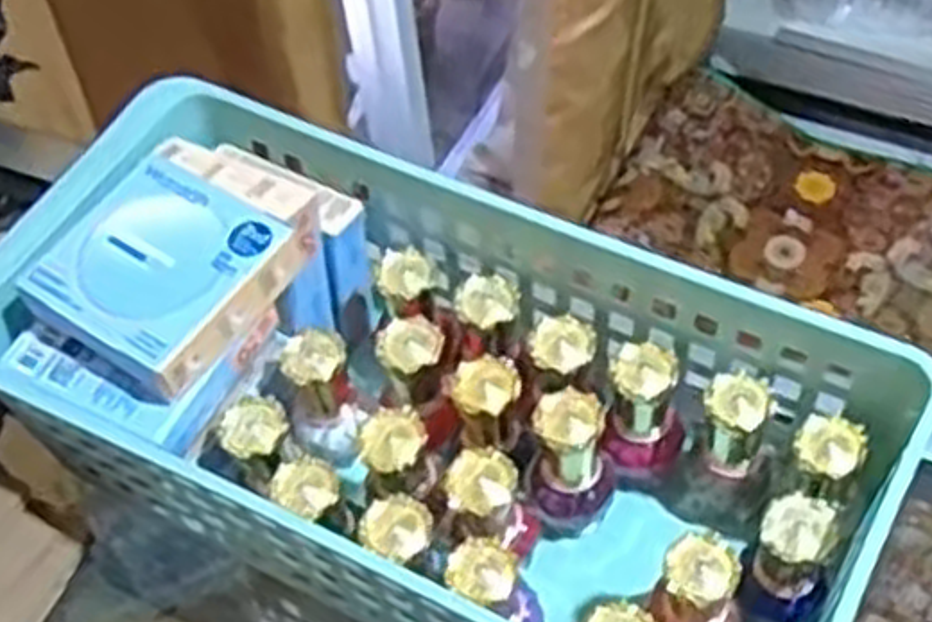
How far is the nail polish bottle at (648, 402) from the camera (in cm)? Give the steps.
Edges: (650, 341), (640, 479)
Physical span ≈ 4.7 cm
Span in pixels = √((650 - 640)² + (479 - 341)²) = 138 px
Focal length ≈ 1260 px
Distance = focal length · physical span / span in pixels = 1260 · 4.7 / 138 = 42.9 cm
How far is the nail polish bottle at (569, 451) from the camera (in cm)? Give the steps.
Edges: (570, 385), (569, 534)
Physical span ≈ 5.0 cm
Span in pixels = √((570 - 569)² + (534 - 385)²) = 149 px
Distance = focal length · physical span / span in pixels = 1260 · 5.0 / 149 = 42.3 cm
